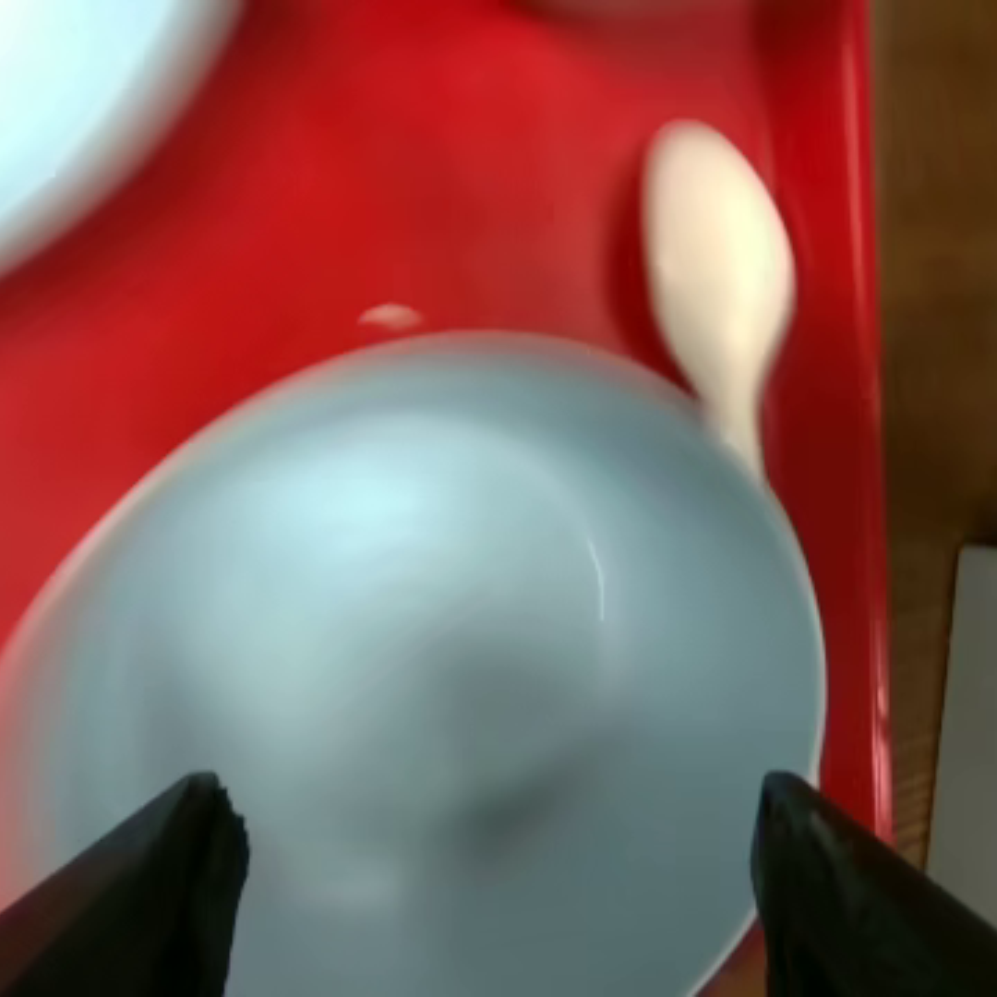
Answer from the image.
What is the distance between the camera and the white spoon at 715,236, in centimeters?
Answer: 18.0
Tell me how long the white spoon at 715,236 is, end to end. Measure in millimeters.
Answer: 67
